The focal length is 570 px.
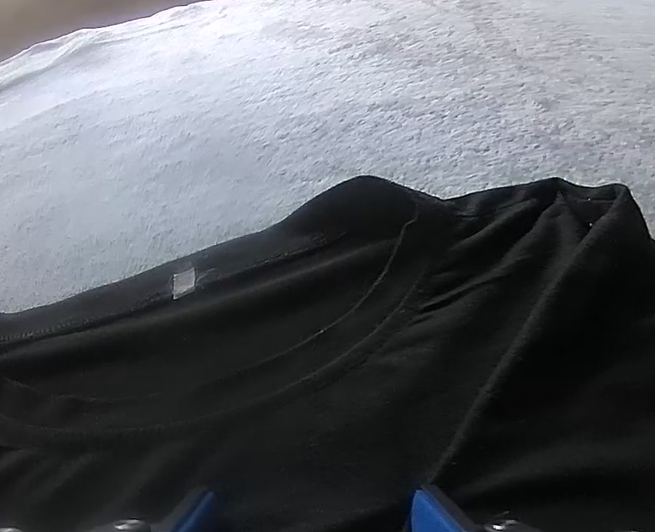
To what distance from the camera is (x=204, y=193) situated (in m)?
0.284

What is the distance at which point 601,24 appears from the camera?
442 mm

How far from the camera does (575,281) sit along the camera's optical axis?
181 mm

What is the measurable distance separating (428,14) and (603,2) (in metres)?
0.207

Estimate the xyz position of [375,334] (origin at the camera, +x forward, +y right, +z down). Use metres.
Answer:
(0.188, 0.016, 0.023)

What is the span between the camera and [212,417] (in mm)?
170

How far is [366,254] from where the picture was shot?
216 mm

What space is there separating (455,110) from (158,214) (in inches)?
7.01

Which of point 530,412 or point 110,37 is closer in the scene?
point 530,412

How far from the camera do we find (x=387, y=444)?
0.152m

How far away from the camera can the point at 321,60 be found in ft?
1.313

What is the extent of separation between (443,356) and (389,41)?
1.037 feet

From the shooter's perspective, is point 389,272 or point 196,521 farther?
point 389,272

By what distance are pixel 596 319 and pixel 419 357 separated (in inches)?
2.51

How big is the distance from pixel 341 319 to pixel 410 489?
0.233ft

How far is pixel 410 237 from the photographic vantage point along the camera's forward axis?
21.6 centimetres

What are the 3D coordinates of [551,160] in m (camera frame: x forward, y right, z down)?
(0.276, 0.115, -0.058)

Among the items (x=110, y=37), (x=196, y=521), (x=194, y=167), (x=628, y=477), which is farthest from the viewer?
(x=110, y=37)

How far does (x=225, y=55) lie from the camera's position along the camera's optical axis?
0.439 metres

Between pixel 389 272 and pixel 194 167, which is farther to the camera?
pixel 194 167

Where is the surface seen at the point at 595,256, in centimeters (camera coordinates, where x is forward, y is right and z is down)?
(18.7, 9.5, -0.6)

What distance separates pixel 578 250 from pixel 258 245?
12.4cm

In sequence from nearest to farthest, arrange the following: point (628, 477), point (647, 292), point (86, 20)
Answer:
point (628, 477), point (647, 292), point (86, 20)
